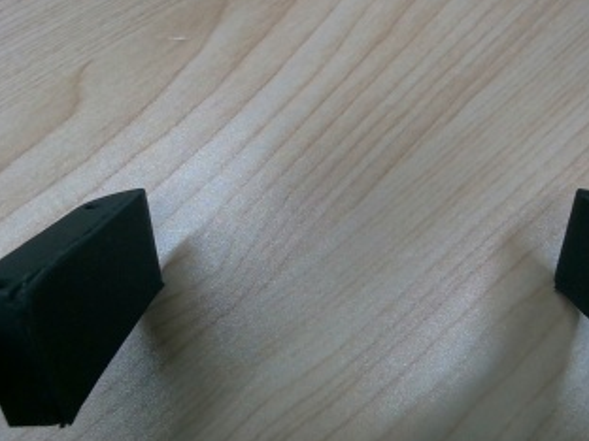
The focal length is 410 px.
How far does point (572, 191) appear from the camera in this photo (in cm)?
9.9

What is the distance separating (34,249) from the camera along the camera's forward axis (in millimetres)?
65

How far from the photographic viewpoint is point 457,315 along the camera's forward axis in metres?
0.09

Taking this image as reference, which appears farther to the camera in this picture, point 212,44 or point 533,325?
point 212,44

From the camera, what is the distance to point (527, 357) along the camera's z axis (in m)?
0.09

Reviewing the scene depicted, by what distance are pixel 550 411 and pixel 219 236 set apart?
3.27 inches

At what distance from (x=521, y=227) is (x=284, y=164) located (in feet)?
0.20

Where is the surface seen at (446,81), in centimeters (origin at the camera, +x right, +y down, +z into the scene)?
(4.4, -4.0, 11.4)

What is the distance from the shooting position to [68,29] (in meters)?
0.13

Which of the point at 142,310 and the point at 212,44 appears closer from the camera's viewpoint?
the point at 142,310

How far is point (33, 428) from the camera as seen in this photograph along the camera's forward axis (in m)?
0.08

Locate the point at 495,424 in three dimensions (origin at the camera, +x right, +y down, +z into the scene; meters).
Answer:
(0.042, 0.043, 0.081)

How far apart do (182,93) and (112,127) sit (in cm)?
2.1

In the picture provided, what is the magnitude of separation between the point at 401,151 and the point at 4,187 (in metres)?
0.10

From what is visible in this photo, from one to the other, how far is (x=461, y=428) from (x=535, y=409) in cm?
1.6

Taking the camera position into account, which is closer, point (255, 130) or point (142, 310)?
point (142, 310)

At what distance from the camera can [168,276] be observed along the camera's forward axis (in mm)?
99

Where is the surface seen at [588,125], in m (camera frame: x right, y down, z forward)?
(0.081, -0.026, 0.106)

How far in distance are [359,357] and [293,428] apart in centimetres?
2.0

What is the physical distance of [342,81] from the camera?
0.380 ft

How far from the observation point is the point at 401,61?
4.62 inches
